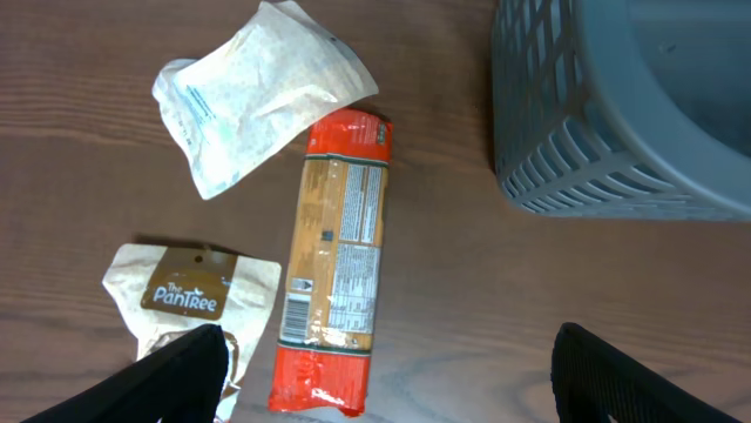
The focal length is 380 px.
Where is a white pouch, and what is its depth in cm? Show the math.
Pixel: (241, 99)
Edges: (175, 139), (335, 37)
Apparent size = √((335 - 175)² + (139 - 37)²) = 190 px
Physical size ≈ 19.9 cm
Distance from the camera = focal length × physical size / apparent size = 380 × 19.9 / 190 = 39.8 cm
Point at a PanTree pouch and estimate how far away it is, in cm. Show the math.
Pixel: (178, 288)
Edges: (107, 289), (255, 346)
Apparent size = √((255 - 107)² + (346 - 289)²) = 159 px
Physical size ≈ 14.2 cm
Distance from the camera = focal length × physical size / apparent size = 380 × 14.2 / 159 = 33.9 cm
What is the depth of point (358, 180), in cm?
37.0
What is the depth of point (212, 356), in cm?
9.1
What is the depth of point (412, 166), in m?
0.404
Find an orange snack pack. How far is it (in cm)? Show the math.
Pixel: (322, 368)
Edges: (290, 257), (378, 268)
Apparent size = √((378 - 290)² + (268 - 257)²) = 89 px
Physical size ≈ 8.4 cm
Distance from the camera = focal length × physical size / apparent size = 380 × 8.4 / 89 = 35.9 cm
